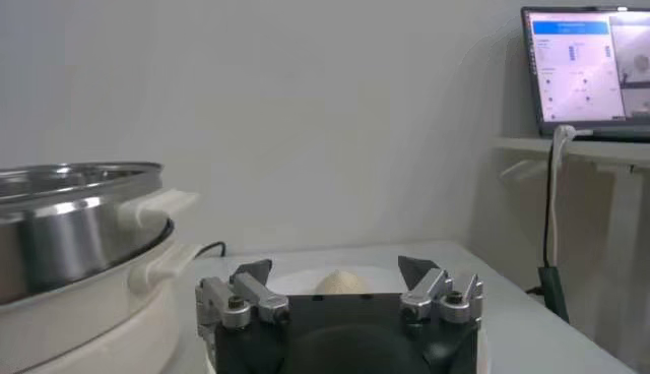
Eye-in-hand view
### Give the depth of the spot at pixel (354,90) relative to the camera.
The depth is 25 inches.

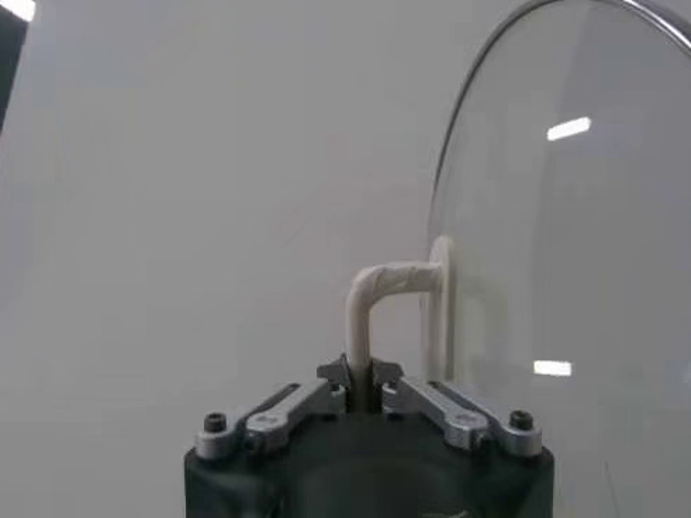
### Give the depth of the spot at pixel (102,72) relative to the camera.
The depth is 30 inches.

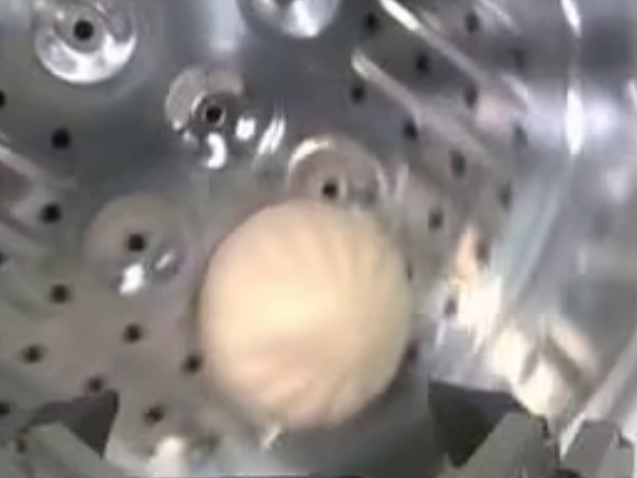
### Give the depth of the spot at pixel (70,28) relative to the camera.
The depth is 10 inches.

